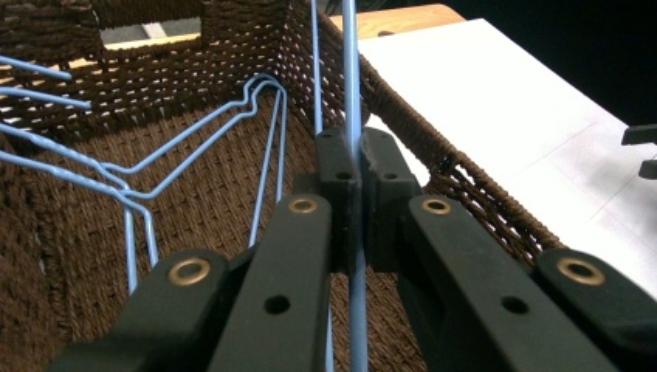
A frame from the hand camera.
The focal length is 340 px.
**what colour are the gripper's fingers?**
the gripper's fingers are black.

**What's the depth to point (439, 217)? Roughly is fine.**
Looks like 8 cm.

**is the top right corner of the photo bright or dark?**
the top right corner is very dark, almost black.

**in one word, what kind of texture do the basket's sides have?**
woven

